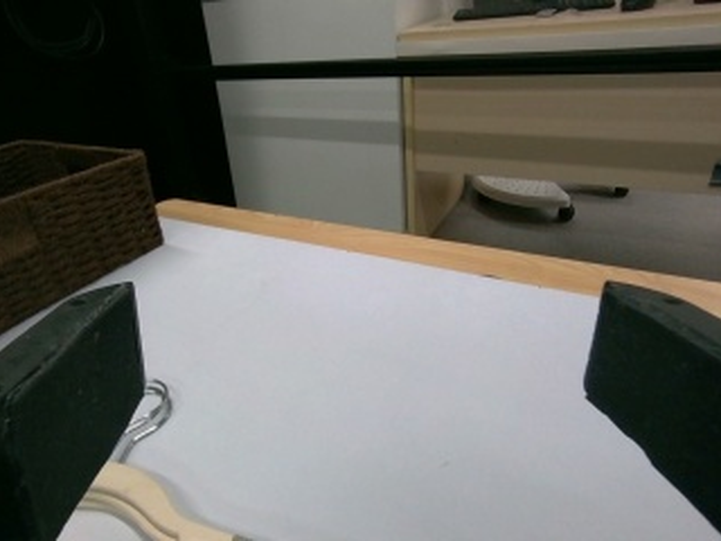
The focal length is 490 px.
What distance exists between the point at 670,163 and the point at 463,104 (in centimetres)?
54.7

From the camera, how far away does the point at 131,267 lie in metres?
0.551

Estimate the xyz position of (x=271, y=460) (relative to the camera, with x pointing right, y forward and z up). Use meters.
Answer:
(-0.057, 0.310, -0.122)

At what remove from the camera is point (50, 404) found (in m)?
0.062

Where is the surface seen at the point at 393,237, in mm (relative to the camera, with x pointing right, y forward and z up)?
(38, 604, 40)

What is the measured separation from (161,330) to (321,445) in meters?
0.208

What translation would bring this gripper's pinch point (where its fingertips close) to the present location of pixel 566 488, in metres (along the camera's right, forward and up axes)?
(0.116, 0.171, -0.116)

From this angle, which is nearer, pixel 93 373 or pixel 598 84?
pixel 93 373

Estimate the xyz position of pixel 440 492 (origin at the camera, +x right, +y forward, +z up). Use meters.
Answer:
(0.045, 0.285, -0.127)

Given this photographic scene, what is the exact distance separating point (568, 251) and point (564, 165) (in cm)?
38.7

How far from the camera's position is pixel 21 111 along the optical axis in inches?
42.69

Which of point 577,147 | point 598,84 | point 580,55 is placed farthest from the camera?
point 577,147

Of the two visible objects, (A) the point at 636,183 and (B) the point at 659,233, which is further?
(B) the point at 659,233

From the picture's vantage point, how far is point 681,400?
0.078 m

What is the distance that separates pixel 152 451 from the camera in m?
0.320

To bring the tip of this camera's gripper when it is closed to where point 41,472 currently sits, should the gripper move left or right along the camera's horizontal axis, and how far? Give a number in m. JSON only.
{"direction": "left", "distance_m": 0.041}

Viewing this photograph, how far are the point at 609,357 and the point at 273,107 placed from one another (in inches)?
67.39

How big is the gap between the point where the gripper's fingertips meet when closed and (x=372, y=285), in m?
0.371

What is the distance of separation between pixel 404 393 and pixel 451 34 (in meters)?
1.265

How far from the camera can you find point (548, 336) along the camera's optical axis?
39.8cm

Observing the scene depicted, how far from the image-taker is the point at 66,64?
1.145 m

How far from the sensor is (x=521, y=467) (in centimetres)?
29.7

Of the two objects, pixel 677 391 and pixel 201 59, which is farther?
pixel 201 59

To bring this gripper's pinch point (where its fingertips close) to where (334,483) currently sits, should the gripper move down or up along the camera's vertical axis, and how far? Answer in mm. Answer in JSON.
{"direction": "down", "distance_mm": 121}

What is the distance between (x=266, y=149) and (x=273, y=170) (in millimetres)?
77

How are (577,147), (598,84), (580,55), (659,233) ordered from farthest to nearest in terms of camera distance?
1. (659,233)
2. (577,147)
3. (598,84)
4. (580,55)

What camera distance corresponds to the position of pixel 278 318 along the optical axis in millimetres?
444
